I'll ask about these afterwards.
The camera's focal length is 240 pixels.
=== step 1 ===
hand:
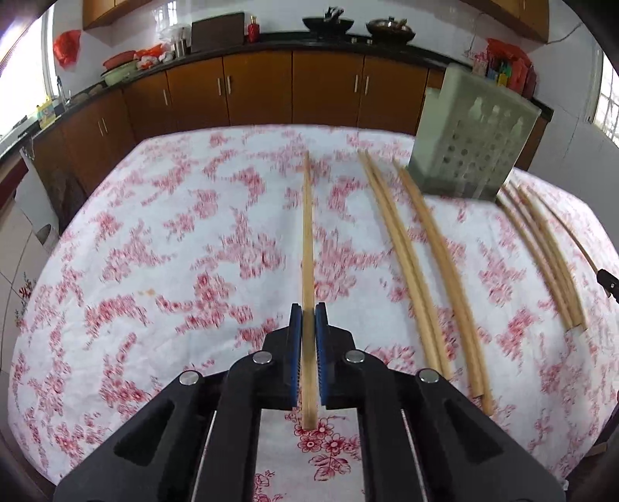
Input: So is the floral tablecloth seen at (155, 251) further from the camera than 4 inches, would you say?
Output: yep
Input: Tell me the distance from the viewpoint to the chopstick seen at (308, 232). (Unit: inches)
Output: Its depth is about 6.9 inches.
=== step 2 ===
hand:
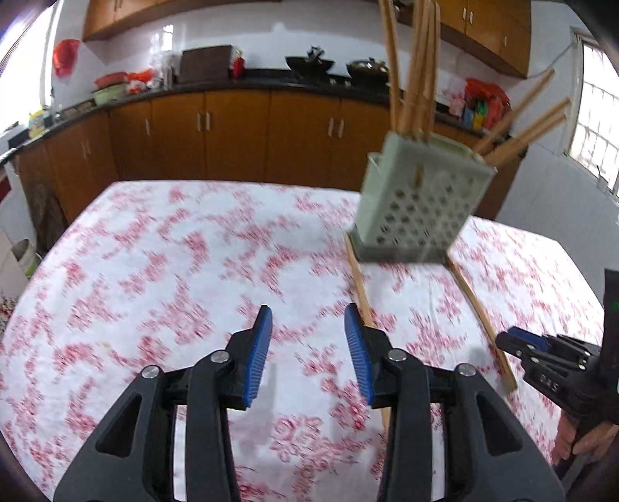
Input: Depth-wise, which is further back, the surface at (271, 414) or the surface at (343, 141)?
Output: I'd go with the surface at (343, 141).
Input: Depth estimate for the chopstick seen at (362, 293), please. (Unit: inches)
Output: I'd say 8.7 inches.
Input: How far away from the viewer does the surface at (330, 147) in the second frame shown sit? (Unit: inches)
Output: Estimated at 50.7 inches.
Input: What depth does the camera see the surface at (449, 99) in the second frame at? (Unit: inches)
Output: Around 57.6 inches.
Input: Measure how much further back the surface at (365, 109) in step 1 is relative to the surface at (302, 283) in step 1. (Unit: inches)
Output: 40.1 inches farther.
